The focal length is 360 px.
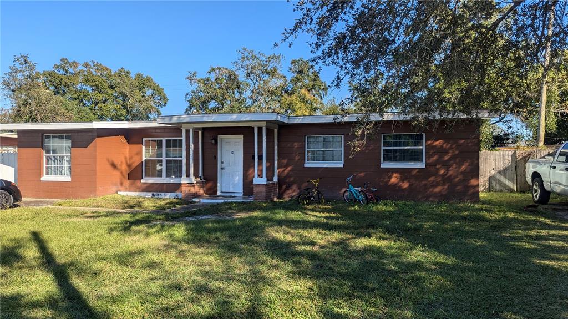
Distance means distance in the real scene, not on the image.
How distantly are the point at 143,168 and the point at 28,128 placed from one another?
4.41 meters

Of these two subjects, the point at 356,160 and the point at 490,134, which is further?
the point at 490,134

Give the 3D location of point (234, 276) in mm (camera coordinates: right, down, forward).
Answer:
(-630, 1495, 4602)

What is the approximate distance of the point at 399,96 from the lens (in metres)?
6.83

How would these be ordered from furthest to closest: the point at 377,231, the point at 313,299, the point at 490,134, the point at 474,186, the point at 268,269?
the point at 490,134 > the point at 474,186 > the point at 377,231 > the point at 268,269 > the point at 313,299

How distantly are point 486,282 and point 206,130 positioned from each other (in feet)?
36.1

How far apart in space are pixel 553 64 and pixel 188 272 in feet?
23.2

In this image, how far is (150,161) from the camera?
14008 millimetres

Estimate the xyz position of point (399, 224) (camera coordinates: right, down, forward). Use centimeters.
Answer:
(252, 143, 785)

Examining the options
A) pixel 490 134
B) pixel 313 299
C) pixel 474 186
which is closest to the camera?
pixel 313 299

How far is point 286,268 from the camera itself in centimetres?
490

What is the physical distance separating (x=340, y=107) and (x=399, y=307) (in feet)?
14.5

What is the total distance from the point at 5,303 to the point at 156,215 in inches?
214

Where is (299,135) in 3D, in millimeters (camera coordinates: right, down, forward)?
(569, -878, 12906)

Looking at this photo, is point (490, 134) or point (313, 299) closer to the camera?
point (313, 299)

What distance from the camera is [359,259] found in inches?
208

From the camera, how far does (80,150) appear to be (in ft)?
43.7

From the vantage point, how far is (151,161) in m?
14.0

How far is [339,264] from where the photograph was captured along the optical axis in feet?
16.5

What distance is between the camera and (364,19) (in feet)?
21.0

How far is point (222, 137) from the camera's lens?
44.1 ft

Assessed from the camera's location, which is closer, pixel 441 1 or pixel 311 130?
pixel 441 1

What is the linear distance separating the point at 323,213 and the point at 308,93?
886 inches
